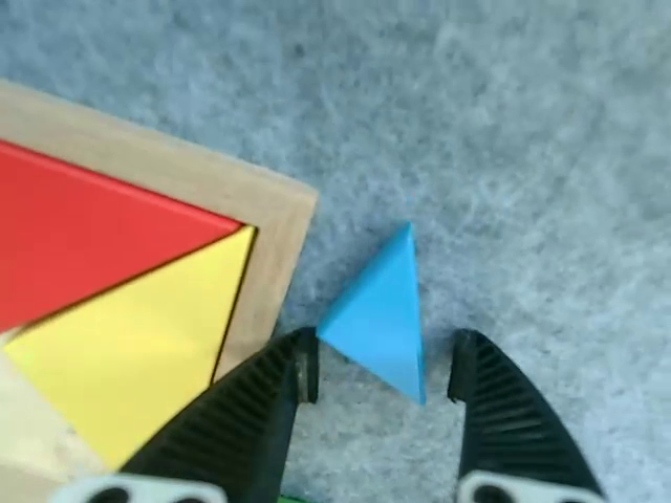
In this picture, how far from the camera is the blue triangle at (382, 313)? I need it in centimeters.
About 10.7 centimeters.
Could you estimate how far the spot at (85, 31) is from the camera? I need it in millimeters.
About 94 millimeters.
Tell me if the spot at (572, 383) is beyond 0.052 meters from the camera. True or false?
True.
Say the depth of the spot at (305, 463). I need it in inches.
About 5.4 inches.
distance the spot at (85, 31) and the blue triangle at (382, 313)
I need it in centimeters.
About 8.4 centimeters.
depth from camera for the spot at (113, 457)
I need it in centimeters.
About 12.5 centimeters.
